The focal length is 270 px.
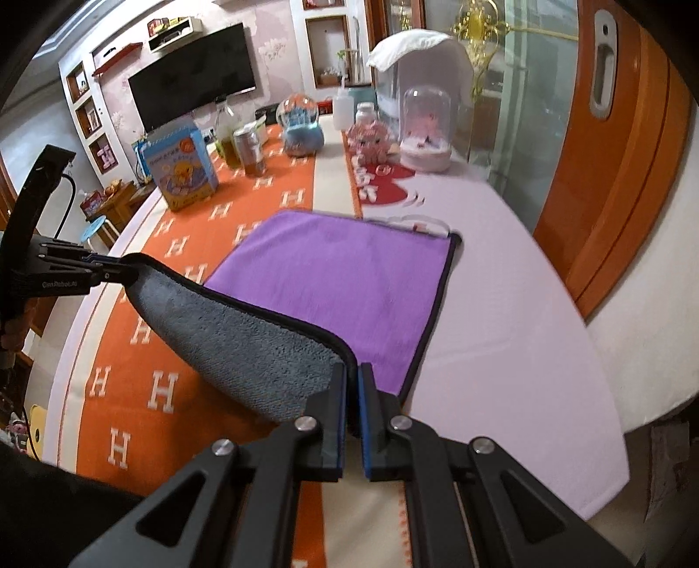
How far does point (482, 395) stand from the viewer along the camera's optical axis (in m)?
0.21

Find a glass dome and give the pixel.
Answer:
(426, 127)

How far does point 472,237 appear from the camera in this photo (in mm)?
337

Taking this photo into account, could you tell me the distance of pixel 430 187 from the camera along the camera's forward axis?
42.4cm

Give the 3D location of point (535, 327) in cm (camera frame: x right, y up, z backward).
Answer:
(20.5, -3.1, -24.4)

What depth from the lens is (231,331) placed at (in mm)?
157

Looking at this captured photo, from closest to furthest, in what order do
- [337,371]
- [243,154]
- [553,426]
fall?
1. [337,371]
2. [553,426]
3. [243,154]

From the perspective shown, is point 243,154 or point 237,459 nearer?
point 237,459

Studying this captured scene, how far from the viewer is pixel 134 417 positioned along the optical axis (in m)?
0.21

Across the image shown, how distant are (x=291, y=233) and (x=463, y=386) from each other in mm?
288

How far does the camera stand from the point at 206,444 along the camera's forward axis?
0.660 feet

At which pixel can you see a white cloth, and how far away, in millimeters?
(502, 306), 266 millimeters

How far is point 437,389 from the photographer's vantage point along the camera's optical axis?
221mm

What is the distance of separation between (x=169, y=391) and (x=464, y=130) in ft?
2.39

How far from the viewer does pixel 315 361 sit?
5.40 inches

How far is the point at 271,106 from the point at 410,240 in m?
2.00

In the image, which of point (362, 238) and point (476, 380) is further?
point (362, 238)

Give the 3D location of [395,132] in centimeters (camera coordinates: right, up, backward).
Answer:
(10.5, 39.3, -53.2)

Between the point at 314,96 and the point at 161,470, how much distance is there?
86.51 inches
